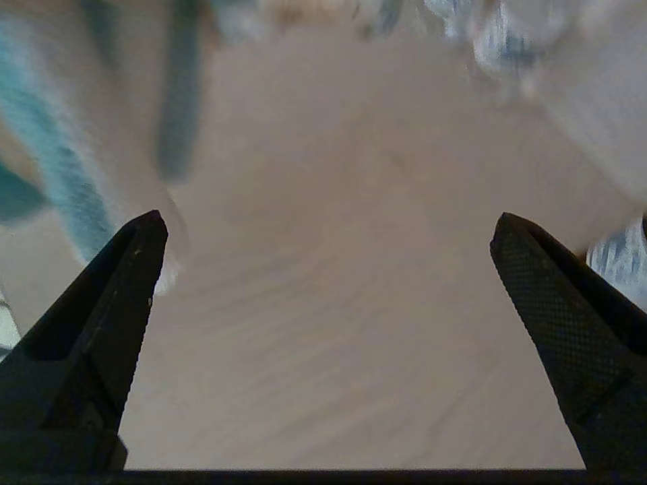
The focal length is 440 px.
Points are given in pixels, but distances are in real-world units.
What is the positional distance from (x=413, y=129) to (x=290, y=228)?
0.521 feet

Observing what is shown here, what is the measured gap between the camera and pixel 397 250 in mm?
342

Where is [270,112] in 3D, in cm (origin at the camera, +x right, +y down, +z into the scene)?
(-4.8, -11.6, 38.6)

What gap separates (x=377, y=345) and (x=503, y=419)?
99 millimetres

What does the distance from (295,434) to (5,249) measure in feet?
0.78

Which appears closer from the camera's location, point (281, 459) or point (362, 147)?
point (281, 459)

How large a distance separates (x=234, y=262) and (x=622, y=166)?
0.37 metres

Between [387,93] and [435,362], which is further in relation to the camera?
[387,93]

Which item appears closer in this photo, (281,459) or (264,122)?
(281,459)

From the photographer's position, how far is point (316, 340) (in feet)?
0.99

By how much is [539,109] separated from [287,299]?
12.84 inches

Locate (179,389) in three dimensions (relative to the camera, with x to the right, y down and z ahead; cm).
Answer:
(-9.2, 9.4, 27.3)

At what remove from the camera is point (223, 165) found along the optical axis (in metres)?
0.35

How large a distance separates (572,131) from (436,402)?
12.12 inches

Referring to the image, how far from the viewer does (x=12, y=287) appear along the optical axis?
0.28 metres

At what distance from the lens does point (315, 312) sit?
30.9 cm

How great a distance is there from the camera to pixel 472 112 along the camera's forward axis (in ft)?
1.40

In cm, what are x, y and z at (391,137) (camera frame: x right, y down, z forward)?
(6.1, -9.5, 39.7)

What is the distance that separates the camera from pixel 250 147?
365 mm

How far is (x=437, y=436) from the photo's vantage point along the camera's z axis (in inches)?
11.39

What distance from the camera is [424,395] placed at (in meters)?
0.30
